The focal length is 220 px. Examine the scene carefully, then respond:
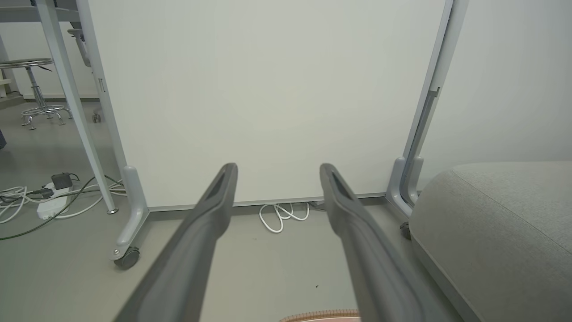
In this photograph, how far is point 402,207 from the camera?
838 mm

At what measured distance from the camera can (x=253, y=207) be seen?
90.8 cm

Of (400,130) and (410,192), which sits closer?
(400,130)

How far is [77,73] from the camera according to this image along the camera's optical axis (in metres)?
2.122

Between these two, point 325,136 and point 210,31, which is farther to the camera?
point 325,136

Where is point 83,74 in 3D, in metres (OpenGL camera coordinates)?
(-2.064, 0.803, -2.128)

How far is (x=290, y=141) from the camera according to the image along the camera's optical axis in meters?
0.735

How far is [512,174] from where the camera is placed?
0.491 meters

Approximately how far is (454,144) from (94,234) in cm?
138.5

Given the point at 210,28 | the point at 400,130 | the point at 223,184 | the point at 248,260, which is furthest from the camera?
the point at 400,130

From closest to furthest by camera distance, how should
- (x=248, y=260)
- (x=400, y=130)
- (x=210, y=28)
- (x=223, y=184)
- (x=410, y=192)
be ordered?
(x=223, y=184), (x=210, y=28), (x=248, y=260), (x=400, y=130), (x=410, y=192)

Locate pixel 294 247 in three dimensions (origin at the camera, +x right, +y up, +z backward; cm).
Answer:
(2.8, -31.4, -73.0)

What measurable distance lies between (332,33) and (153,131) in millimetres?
600

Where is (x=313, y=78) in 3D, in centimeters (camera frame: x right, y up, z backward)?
(8.2, 22.7, -65.6)

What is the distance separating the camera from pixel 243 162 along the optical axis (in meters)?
0.742

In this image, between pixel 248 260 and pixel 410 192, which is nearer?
pixel 248 260

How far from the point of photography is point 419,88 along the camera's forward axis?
722 millimetres

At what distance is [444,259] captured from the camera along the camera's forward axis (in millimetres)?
518

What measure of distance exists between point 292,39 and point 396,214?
2.538 feet

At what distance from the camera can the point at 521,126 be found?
847 millimetres

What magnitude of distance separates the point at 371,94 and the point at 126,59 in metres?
0.717

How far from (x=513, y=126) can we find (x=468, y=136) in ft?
0.688

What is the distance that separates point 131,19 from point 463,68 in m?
0.997
